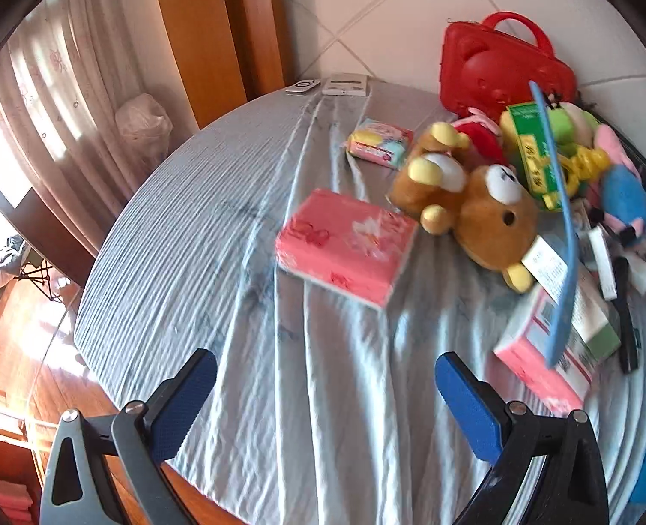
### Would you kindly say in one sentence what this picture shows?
Two dark gripper jaws with blue pads reach towards a surface covered in grey-blue cloth, which holds pink packages, plush toys, a red case with a handle and other small items, with a curtain and a wooden floor to the left.

### Where along the depth axis is the teddy bear at (474, 205), counting from the camera? Roughly is fine.
0.21 m

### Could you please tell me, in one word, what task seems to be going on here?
Tidying

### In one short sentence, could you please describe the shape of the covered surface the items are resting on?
It looks round, with a curved outer edge.

